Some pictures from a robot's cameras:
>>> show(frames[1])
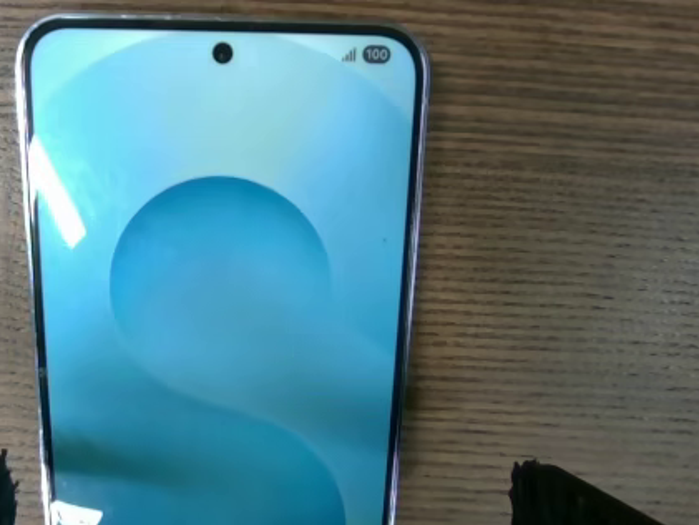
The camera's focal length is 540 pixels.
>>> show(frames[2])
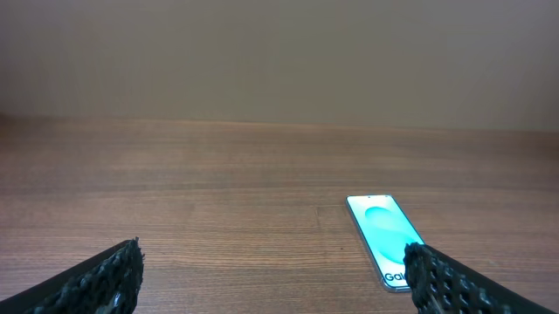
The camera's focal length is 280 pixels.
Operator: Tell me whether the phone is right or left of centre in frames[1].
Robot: Left.
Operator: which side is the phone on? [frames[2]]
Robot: Right.
